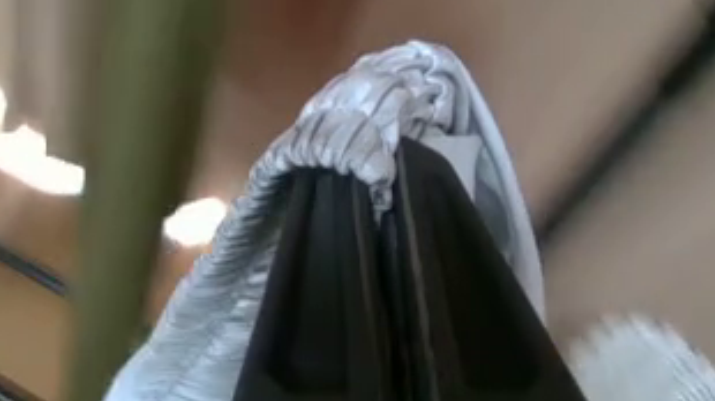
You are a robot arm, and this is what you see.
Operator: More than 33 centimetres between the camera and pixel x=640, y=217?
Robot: yes
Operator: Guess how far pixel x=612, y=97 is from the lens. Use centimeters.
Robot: 71.1
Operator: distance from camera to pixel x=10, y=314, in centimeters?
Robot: 84.3
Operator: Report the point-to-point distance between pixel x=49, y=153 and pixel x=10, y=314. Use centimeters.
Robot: 21.3
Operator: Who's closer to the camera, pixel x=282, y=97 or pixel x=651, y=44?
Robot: pixel x=651, y=44
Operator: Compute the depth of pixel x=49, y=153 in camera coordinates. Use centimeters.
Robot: 93.5
